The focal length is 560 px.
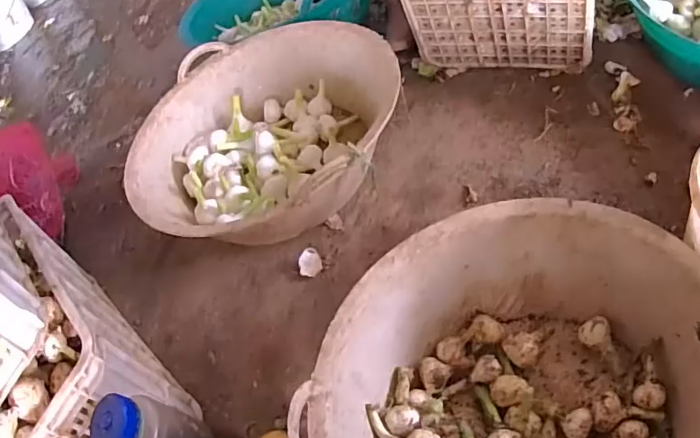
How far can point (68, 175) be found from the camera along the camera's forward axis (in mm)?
1357

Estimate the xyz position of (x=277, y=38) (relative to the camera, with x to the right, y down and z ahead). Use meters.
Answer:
(-0.170, -0.395, 1.164)

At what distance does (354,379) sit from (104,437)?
32.6cm

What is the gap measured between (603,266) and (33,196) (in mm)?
1041

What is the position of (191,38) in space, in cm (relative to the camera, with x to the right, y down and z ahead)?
(-44.4, -49.6, 141.1)

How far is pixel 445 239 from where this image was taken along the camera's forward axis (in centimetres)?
70.8

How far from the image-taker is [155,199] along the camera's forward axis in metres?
0.99

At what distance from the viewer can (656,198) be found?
33.25 inches

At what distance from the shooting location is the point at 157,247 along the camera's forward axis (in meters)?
1.11

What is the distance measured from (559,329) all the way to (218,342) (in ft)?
1.83

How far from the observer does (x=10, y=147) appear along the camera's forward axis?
40.87 inches

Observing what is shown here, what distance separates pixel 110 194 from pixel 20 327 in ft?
2.50

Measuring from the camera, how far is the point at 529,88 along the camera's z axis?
108.2 centimetres

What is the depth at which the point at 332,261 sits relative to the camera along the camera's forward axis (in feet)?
3.08

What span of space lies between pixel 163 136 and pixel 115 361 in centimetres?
58.2

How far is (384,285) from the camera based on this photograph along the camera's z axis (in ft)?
2.31

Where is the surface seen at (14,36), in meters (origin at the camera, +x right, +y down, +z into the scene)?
(-1.990, -1.144, 2.667)
